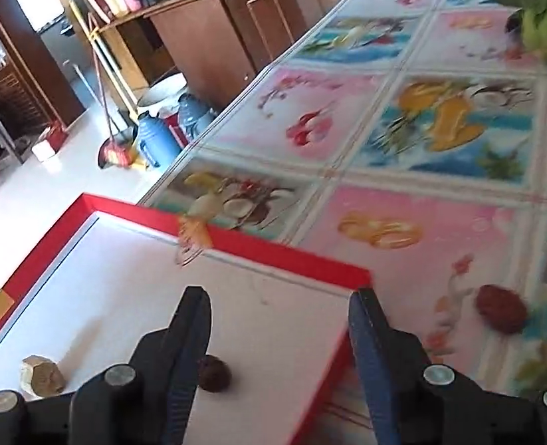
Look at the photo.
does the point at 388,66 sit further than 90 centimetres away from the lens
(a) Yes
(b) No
(b) No
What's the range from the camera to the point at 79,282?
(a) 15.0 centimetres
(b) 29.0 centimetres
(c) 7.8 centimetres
(b) 29.0 centimetres
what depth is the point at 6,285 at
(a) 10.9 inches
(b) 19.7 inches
(a) 10.9 inches
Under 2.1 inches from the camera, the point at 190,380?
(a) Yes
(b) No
(b) No
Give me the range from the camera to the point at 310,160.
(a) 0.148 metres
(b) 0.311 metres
(b) 0.311 metres
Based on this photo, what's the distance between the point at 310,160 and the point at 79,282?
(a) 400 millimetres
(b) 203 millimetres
(b) 203 millimetres
